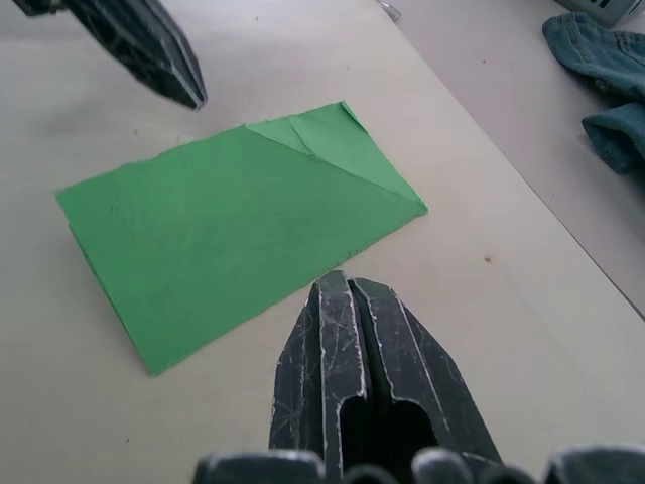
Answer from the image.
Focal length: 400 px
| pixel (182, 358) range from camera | 0.14 m |
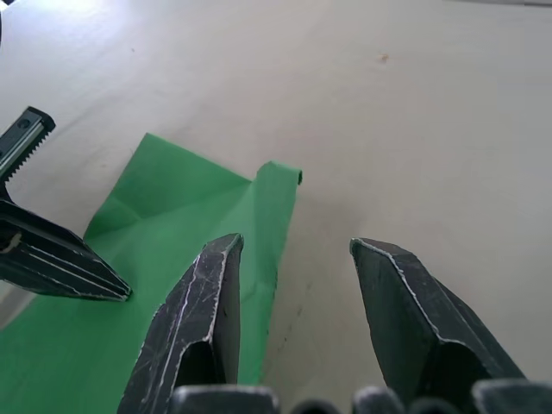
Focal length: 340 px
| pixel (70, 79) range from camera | 0.33 m |
